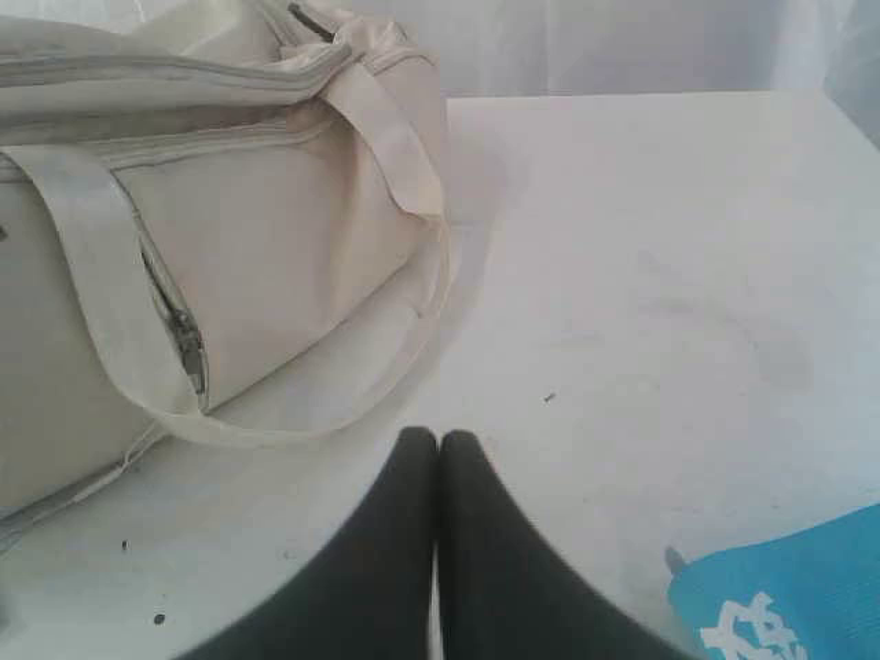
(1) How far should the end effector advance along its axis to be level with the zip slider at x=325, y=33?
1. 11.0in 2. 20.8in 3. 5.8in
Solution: 1
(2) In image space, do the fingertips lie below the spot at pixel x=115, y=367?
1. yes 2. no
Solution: 1
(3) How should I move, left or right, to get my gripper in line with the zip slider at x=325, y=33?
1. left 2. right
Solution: 1
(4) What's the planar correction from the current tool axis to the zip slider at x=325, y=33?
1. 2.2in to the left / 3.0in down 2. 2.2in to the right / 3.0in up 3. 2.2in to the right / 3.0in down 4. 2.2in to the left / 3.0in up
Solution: 4
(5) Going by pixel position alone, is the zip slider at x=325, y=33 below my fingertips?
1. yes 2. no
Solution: 2
